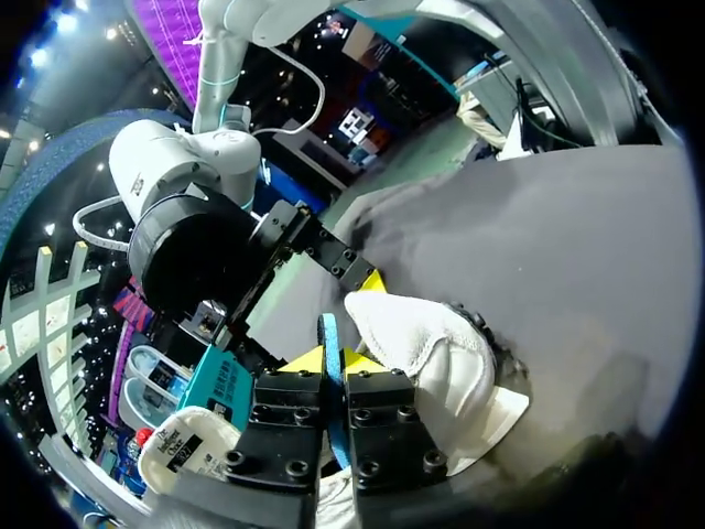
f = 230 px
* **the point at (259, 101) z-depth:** 435 cm
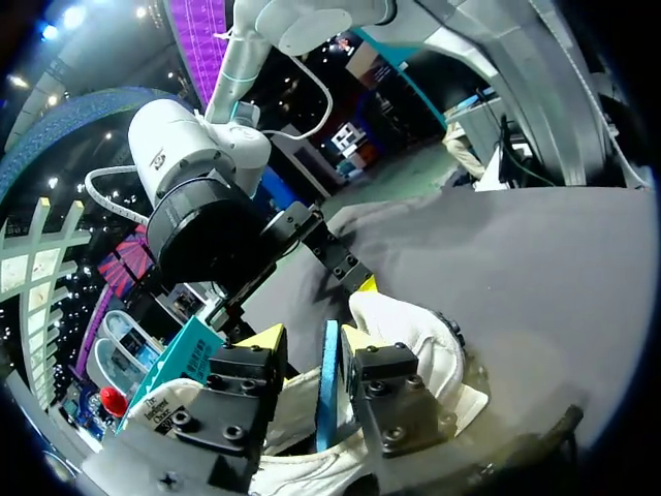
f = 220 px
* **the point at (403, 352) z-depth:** 8 cm
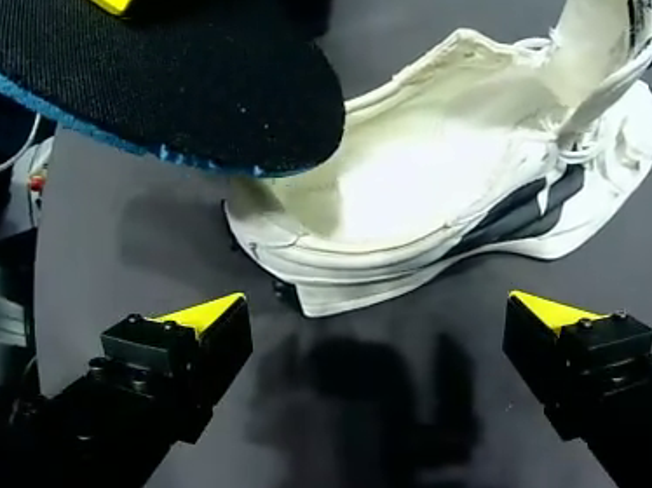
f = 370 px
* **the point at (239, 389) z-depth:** 21 cm
